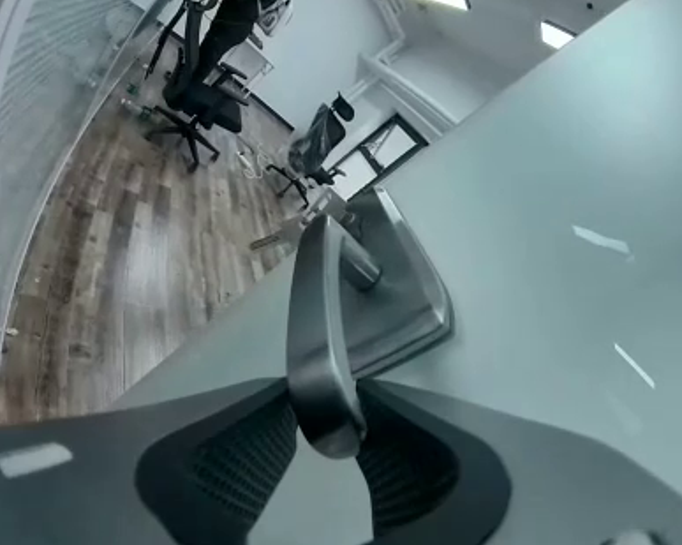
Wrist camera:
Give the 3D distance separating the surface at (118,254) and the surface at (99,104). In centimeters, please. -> ~112.5 centimeters
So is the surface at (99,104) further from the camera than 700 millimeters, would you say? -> Yes.
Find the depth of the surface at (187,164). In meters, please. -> 1.680 meters.
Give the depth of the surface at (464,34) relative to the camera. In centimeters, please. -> Roughly 253.1 centimeters.
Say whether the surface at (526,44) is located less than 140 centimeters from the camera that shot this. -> No.
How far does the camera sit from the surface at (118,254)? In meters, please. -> Approximately 1.008 meters.
